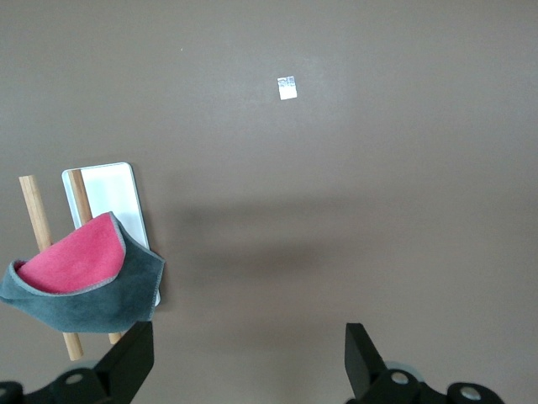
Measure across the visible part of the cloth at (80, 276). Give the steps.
True size: about 13.8 cm
Edge pixels: (61, 240), (109, 332)
Apparent size = sqrt((109 - 61)^2 + (332 - 240)^2) = 104 px
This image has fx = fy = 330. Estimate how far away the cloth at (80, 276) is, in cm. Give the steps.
Depth = focal length * true size / apparent size = 330 * 13.8 / 104 = 43.8 cm
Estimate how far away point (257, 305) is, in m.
0.549
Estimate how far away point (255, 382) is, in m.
0.580
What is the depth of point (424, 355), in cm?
57.1
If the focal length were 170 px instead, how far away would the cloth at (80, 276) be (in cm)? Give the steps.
Depth = focal length * true size / apparent size = 170 * 13.8 / 104 = 22.6 cm
